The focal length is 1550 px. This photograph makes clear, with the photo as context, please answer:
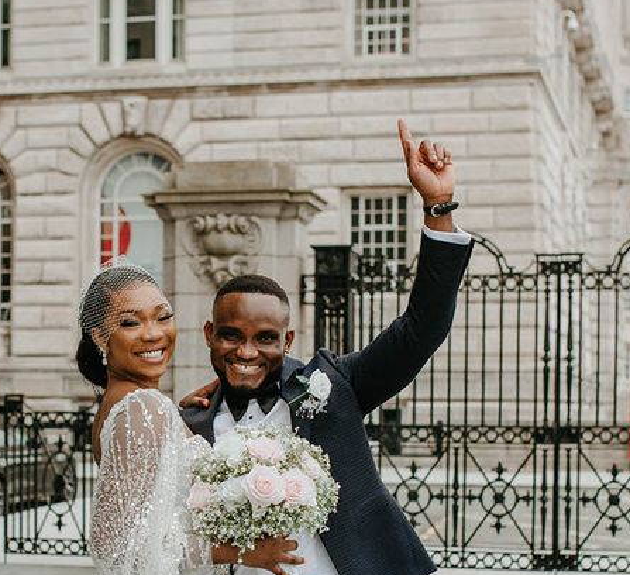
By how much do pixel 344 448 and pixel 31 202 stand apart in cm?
2875

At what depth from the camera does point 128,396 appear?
439 cm

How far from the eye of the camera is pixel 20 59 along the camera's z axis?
33.0m

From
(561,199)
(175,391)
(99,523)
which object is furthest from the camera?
(561,199)

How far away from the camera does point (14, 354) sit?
32210mm

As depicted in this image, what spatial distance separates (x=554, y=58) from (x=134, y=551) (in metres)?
32.3

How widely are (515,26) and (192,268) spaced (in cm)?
1761

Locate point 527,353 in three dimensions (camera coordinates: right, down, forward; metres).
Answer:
(3.78, 1.16, 27.93)

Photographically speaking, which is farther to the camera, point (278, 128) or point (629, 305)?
point (629, 305)

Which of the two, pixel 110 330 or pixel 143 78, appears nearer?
pixel 110 330

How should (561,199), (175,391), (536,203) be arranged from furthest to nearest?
(561,199)
(536,203)
(175,391)

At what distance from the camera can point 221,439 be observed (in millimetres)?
4297

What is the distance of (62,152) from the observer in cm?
3248

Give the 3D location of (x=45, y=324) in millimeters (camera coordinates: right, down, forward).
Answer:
(-5634, 787, 32254)

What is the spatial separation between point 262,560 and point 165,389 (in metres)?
11.0

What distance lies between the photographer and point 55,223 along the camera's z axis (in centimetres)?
3243

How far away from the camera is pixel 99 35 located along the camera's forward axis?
1299 inches

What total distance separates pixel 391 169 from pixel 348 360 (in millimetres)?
26524

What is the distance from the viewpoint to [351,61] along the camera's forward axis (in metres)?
31.5

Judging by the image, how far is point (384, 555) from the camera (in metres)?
4.56

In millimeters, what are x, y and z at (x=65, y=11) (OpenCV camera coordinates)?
(-5334, -5897, 32768)

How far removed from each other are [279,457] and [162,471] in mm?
377

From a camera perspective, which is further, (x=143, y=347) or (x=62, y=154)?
(x=62, y=154)
